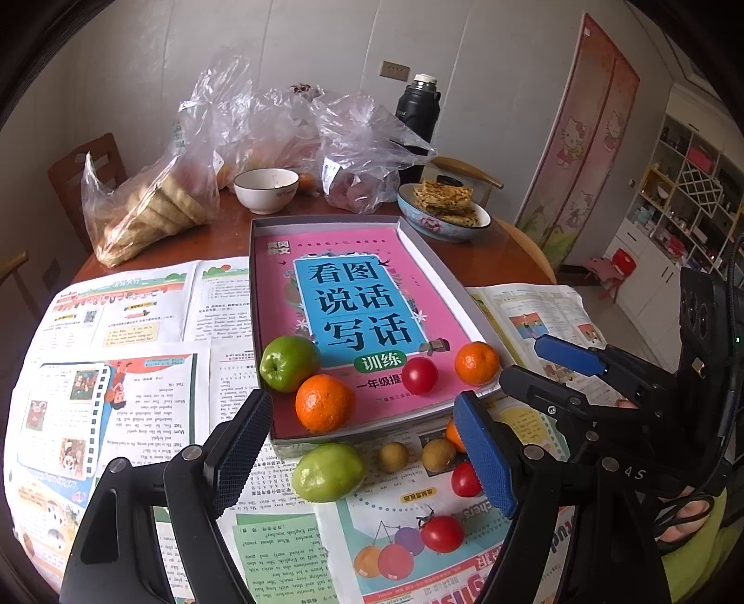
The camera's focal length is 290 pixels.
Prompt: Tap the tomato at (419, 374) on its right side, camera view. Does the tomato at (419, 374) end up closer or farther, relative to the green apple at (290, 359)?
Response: closer

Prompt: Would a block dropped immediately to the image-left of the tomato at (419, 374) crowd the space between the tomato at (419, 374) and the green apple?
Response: yes

